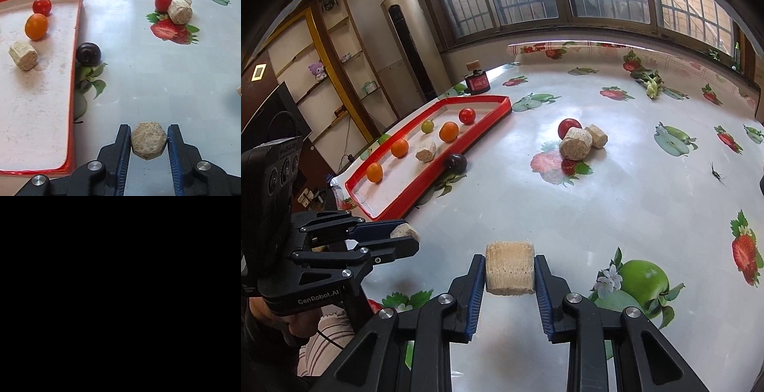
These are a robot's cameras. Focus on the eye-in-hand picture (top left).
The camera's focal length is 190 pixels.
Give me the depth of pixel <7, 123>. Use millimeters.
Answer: 168 mm
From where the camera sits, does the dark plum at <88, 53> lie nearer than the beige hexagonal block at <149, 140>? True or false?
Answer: false
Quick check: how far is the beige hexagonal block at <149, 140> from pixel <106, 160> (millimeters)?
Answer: 32 mm
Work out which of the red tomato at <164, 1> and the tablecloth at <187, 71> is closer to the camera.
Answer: the tablecloth
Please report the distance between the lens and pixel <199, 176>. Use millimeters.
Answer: 73 mm
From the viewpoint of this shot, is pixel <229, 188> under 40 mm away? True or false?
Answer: false
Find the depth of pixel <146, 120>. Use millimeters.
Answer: 175 mm
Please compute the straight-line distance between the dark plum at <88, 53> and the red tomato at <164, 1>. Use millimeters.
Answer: 147 mm
